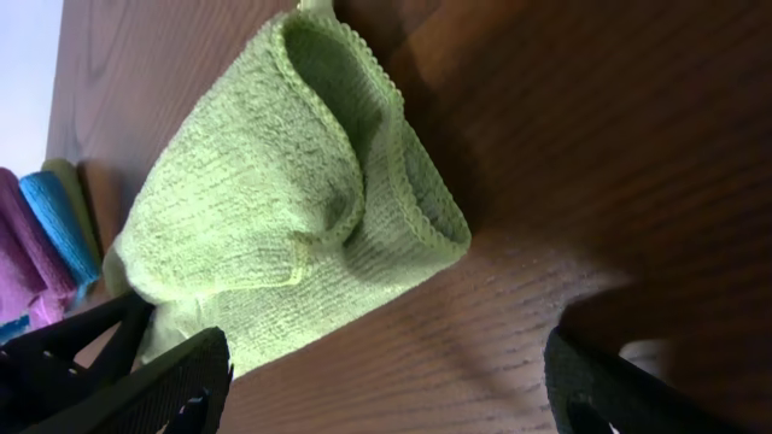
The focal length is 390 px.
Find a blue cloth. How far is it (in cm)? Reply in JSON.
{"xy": [41, 187], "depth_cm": 37.7}
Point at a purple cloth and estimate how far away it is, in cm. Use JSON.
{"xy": [50, 300], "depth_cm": 37.2}
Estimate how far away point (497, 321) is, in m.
0.107
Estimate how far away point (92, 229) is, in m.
0.407
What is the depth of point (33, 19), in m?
0.411
